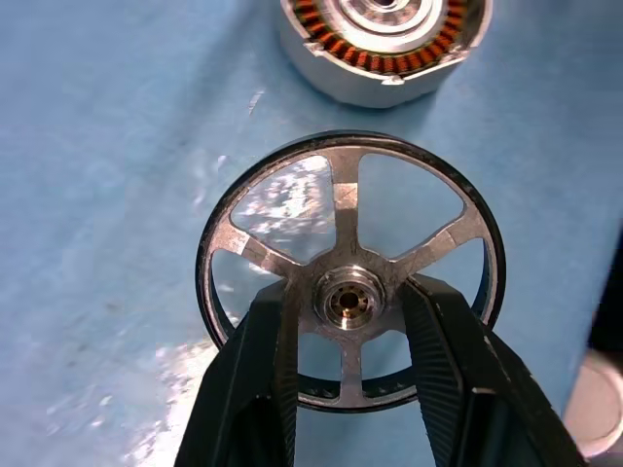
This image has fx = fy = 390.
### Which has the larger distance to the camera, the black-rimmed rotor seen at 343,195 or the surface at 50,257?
surface at 50,257

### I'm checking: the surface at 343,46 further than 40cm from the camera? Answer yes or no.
no

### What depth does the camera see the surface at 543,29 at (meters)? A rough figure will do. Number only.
0.21

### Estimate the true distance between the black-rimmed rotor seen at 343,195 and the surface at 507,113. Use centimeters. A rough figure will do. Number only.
15

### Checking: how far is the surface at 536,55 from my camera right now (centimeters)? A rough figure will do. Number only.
20

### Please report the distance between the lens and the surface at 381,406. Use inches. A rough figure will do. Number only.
4

